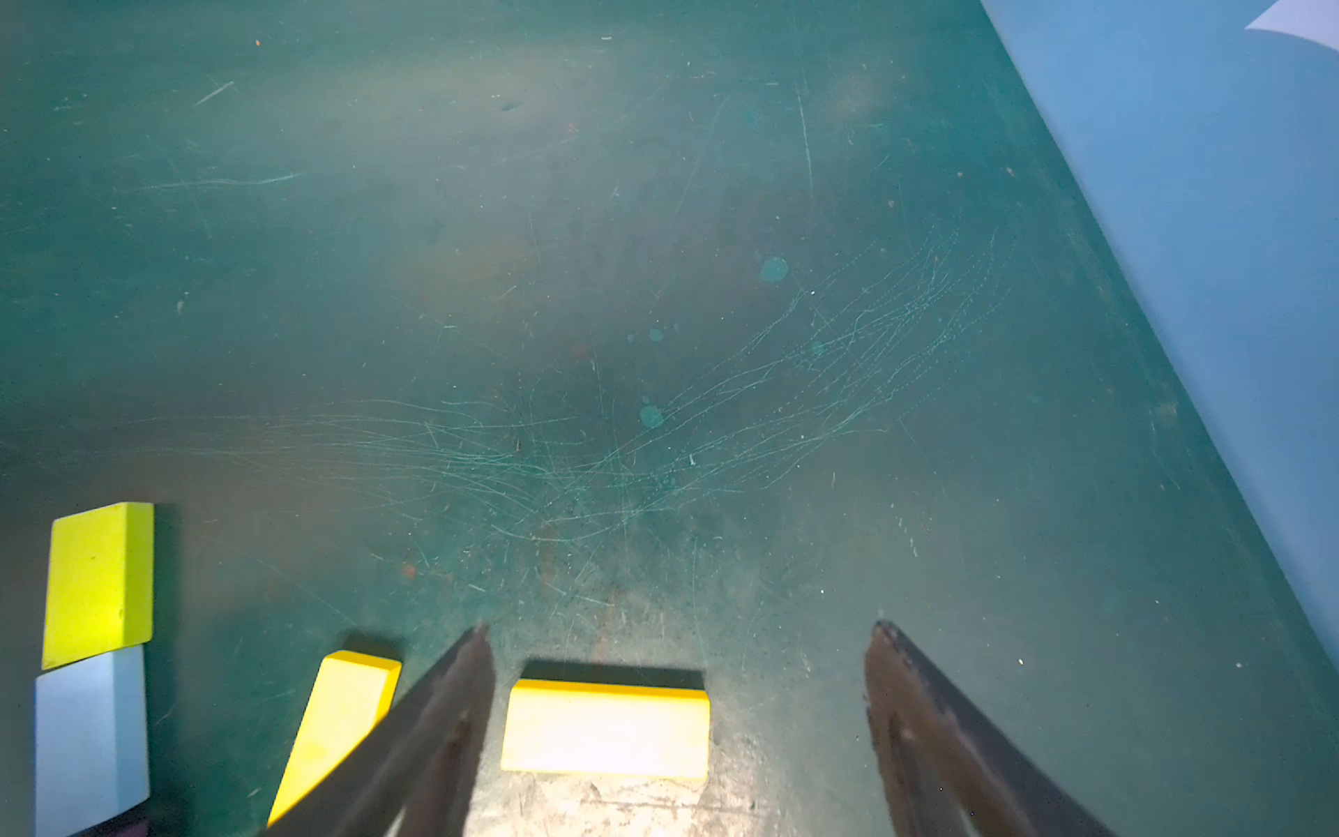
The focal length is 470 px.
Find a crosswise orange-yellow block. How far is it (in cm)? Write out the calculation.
Position in the image: (604, 731)
Opposite edges: (506, 724), (709, 734)
Span in pixels = sqrt((709 - 506)^2 + (734 - 724)^2) = 203 px
Actual span: about 9.3 cm
Depth = focal length * actual span / span in pixels = 470 * 9.3 / 203 = 21.5 cm
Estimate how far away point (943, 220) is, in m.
0.326
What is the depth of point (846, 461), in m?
0.274
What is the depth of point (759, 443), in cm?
27.2
